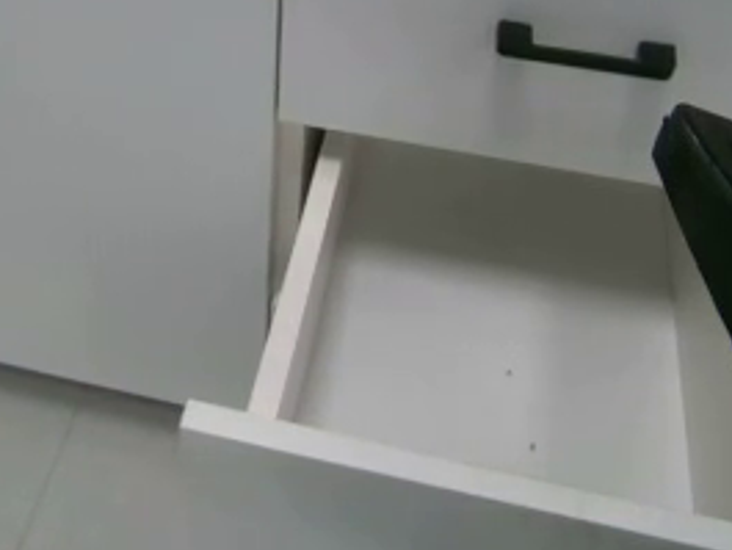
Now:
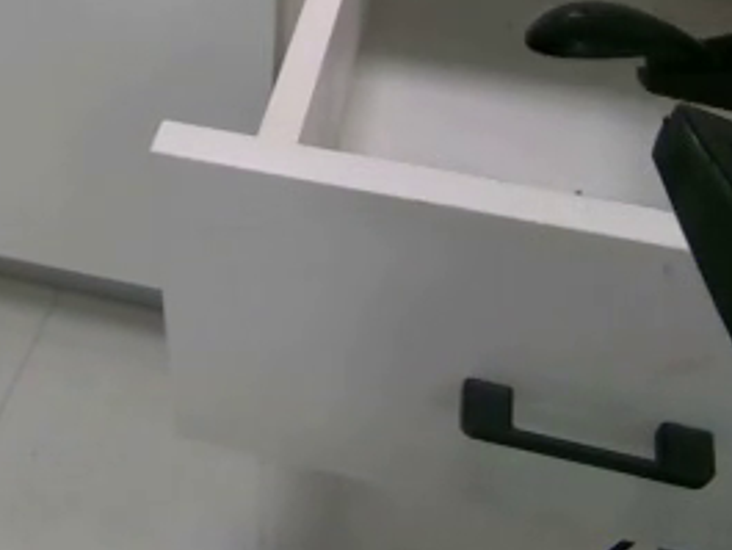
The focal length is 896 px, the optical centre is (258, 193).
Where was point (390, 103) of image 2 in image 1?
[364, 280]
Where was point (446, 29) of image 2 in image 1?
[409, 215]
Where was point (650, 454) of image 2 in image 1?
out of view
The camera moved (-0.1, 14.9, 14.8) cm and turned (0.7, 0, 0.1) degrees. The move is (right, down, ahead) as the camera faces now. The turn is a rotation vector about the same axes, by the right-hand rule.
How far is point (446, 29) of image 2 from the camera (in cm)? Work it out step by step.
In image 1: (409, 215)
Lens distortion: small
With the camera's turn undone = (409, 215) rotated by (-0.7, 0, -0.1) degrees = (409, 226)
Parallax in y = 226 - 29 = 197 px
Pixels from centre = 226 - 193 = 33 px
Depth = (focal length × move down - pixels from centre × move ahead) / parallax = (896 × 14.9 - 33 × 14.8) / 197 = (13350.4 - 488.4) / 197 = 12862 / 197 = 65.3 cm
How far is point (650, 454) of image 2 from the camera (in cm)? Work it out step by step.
In image 1: out of view, so can't triangulate
Depth ≈ 37.3 cm
